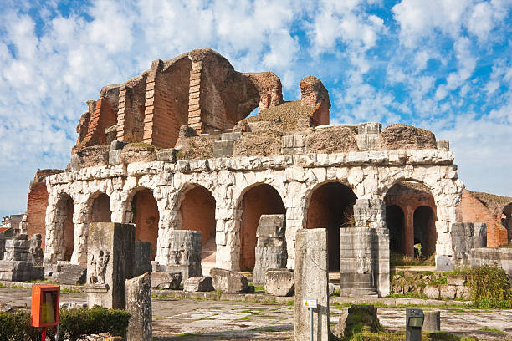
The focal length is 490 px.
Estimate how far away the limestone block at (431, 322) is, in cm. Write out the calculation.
Opposite edges: (431, 310), (431, 332)
Physical span ~ 30.7 cm
Span in the image = 332 - 310 = 22 px
Depth = focal length * physical span / span in the image = 490 * 30.7 / 22 = 683.8 cm
